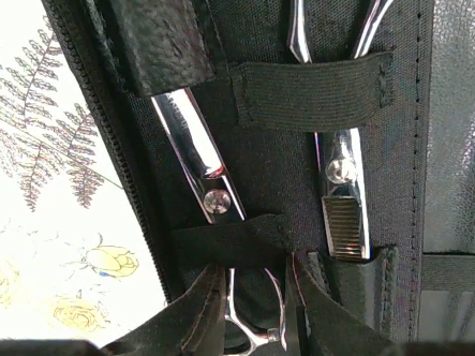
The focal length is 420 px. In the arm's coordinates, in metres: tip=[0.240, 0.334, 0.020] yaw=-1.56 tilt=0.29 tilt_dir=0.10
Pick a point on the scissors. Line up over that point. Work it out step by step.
Scissors: at (198, 156)
Going straight down, the gripper lands at: (257, 267)
Offset right in the picture ≈ -0.015 m
Offset up in the picture ≈ 0.047 m
Picture right, in the arm's axes = (cos(yaw), sin(yaw)) = (cos(-1.56), sin(-1.56)) = (0.011, -1.000)
Picture up, in the arm's axes = (-sin(yaw), cos(yaw)) = (1.000, 0.011)
Move = offset right × picture right + offset up × picture up = -0.015 × (0.011, -1.000) + 0.047 × (1.000, 0.011) = (0.047, 0.016) m
New position = tip + move = (0.240, 0.334) + (0.047, 0.016) = (0.287, 0.350) m
Distance to move = √(0.047² + 0.016²) = 0.050 m
Lined up already (within 0.02 m)? 0.050 ≥ 0.02, so no
